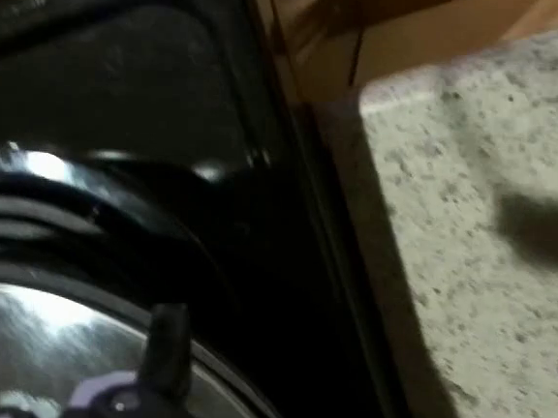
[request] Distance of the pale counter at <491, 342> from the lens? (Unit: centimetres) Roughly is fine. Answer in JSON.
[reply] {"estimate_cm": 38}
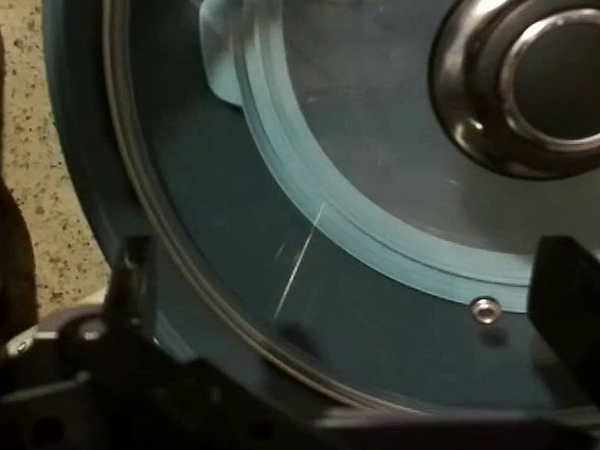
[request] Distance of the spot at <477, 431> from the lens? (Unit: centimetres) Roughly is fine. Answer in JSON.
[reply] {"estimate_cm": 10}
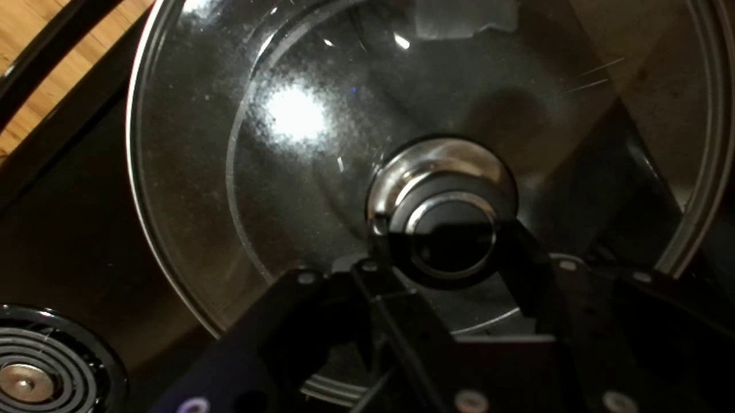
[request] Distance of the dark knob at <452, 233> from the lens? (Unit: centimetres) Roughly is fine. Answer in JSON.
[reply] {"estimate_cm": 15}
